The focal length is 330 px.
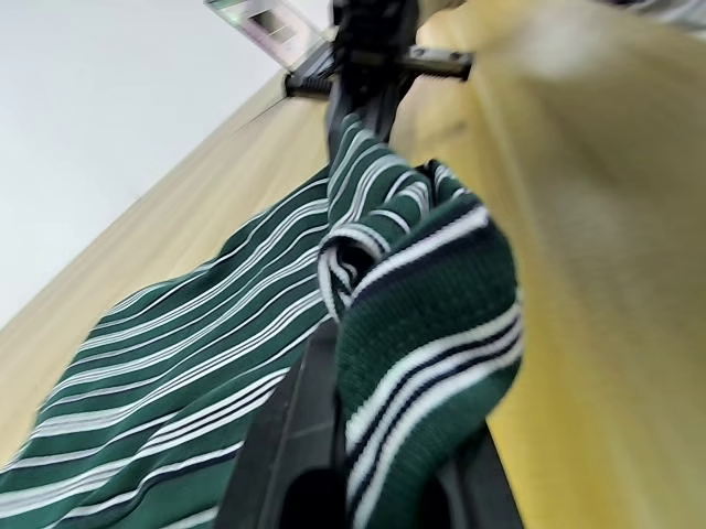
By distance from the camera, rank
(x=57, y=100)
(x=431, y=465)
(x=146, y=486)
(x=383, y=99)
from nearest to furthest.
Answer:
(x=431, y=465), (x=146, y=486), (x=383, y=99), (x=57, y=100)

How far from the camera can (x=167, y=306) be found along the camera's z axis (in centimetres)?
25.8

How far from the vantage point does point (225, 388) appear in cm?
16.2

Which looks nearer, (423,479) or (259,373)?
(423,479)

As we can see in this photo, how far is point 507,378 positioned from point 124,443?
0.19 m

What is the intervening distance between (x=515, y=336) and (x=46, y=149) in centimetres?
81.0

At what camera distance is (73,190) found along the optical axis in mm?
609

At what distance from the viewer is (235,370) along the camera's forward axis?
170 mm

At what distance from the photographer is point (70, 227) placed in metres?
0.60

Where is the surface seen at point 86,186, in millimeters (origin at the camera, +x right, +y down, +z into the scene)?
(-513, -185, 625)

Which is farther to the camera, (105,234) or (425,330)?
(105,234)

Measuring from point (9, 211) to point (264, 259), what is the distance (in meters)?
0.59

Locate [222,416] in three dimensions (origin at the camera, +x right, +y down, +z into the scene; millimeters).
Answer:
(-61, 58, 148)

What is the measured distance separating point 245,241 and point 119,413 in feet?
0.47

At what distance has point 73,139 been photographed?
1.995ft

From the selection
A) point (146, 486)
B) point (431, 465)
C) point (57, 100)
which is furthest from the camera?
point (57, 100)

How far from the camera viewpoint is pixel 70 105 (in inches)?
23.83

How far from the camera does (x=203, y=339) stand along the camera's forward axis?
204mm

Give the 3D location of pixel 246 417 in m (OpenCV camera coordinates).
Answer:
(-0.048, 0.056, 0.142)

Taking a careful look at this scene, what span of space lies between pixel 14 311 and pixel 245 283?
1.829 ft

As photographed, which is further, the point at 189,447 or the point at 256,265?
the point at 256,265

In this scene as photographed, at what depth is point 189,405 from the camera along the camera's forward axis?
0.537 ft

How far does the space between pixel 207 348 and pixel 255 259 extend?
73 mm
